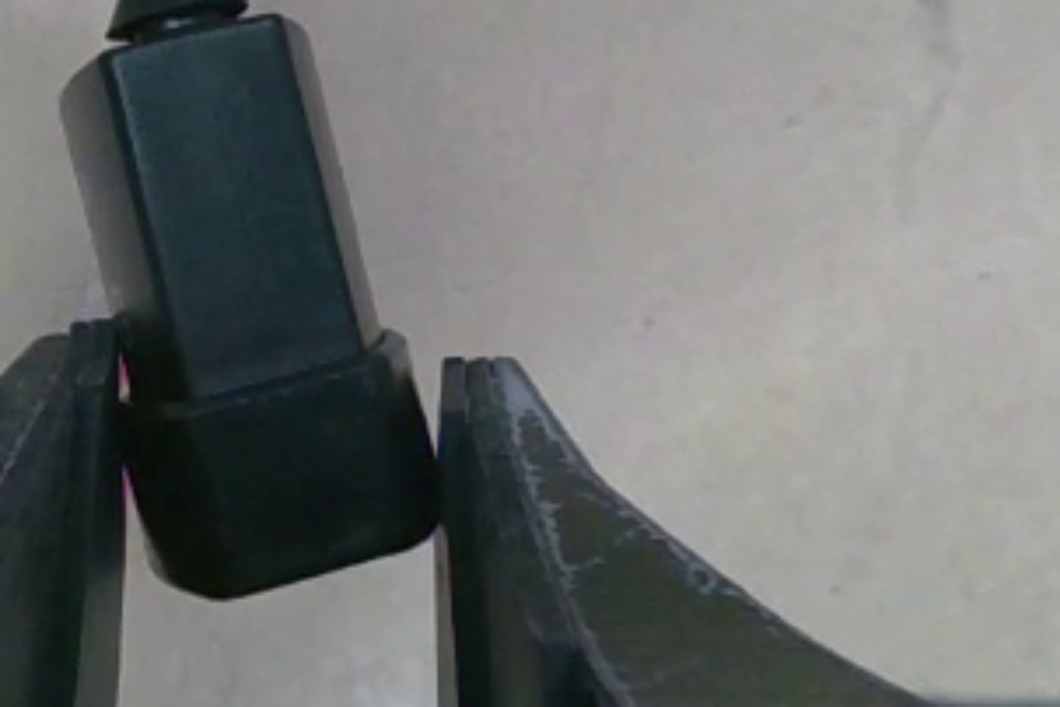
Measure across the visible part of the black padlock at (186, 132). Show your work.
True size ≈ 2.2 cm
Opposite edges: (76, 163), (319, 96)
Size in pixels = √((319 - 76)² + (163 - 96)²) = 252 px
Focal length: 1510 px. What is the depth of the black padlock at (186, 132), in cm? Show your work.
Distance from the camera = focal length × true size / size in pixels = 1510 × 2.2 / 252 = 13.2 cm
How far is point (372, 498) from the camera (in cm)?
10.0
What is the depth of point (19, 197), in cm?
20.8
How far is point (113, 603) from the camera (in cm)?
8.3
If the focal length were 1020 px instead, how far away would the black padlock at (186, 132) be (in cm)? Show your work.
Distance from the camera = focal length × true size / size in pixels = 1020 × 2.2 / 252 = 8.9 cm
